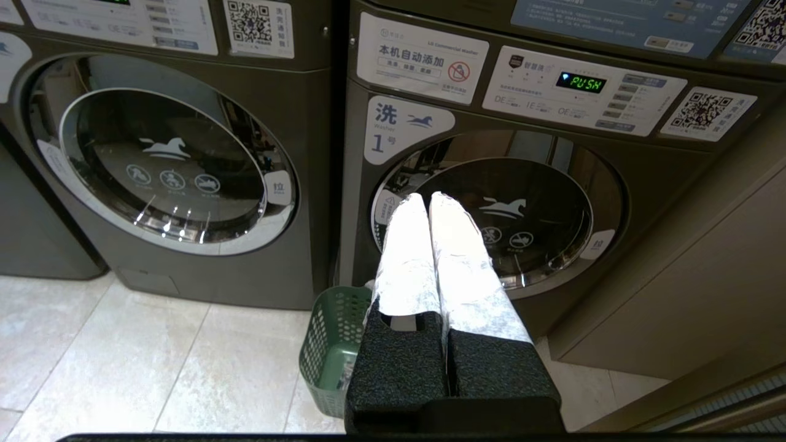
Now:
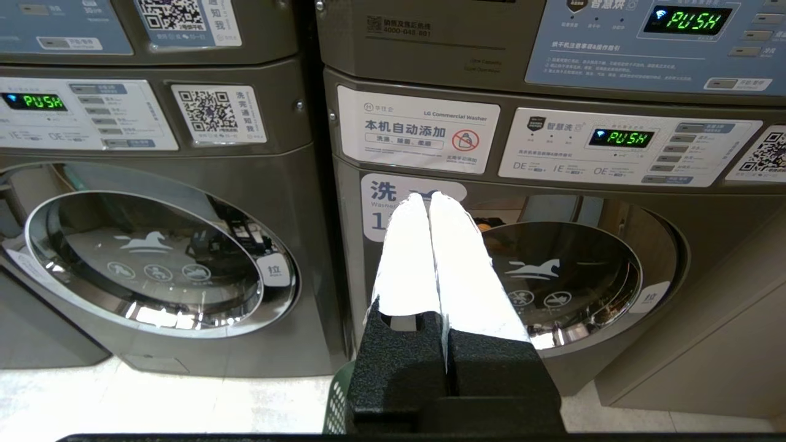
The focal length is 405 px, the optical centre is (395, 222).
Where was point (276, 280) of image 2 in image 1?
[278, 198]
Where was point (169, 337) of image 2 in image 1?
[169, 250]
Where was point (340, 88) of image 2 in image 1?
[363, 14]
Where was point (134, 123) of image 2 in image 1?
[184, 24]
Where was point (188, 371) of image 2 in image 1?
[179, 292]
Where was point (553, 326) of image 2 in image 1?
[517, 271]
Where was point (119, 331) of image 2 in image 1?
[123, 239]
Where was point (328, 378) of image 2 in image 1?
[308, 313]
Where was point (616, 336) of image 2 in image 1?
[569, 283]
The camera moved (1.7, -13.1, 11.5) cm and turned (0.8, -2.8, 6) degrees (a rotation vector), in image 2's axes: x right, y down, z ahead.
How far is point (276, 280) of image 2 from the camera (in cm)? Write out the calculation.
Same point in image 1: (278, 198)
Lens distortion: small
Without the rotation = (278, 198) rotated by (-0.8, 2.8, -6) degrees = (298, 215)
Disparity in y = 215 - 280 = -65 px
Pixels from centre = 215 - 222 = -7 px
Depth = (focal length · move down - pixels from centre · move ahead) / disparity = (405 · (-13.1) - (-7) · 11.5) / (-65) = (-5305.5 - (-80.5)) / (-65) = -5225 / (-65) = 80.4 cm
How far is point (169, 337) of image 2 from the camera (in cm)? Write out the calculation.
Same point in image 1: (169, 250)
Lens distortion: small
Without the rotation = (169, 250) rotated by (-0.8, 2.8, -6) degrees = (198, 277)
Disparity in y = 277 - 337 = -60 px
Pixels from centre = 277 - 222 = 55 px
Depth = (focal length · move down - pixels from centre · move ahead) / disparity = (405 · (-13.1) - 55 · 11.5) / (-60) = (-5305.5 - 632.5) / (-60) = -5938 / (-60) = 99.0 cm
